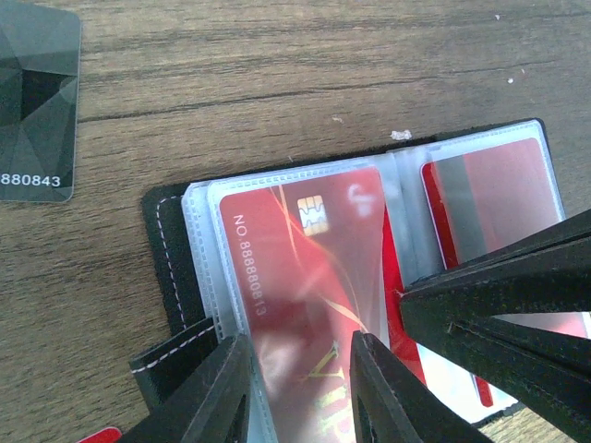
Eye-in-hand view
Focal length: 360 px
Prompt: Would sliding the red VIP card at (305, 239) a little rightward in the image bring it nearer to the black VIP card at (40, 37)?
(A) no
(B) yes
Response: A

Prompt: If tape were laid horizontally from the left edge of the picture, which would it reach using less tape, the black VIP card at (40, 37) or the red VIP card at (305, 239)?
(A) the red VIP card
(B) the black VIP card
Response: B

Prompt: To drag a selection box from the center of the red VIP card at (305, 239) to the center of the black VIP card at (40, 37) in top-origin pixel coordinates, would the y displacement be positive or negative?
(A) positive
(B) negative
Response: B

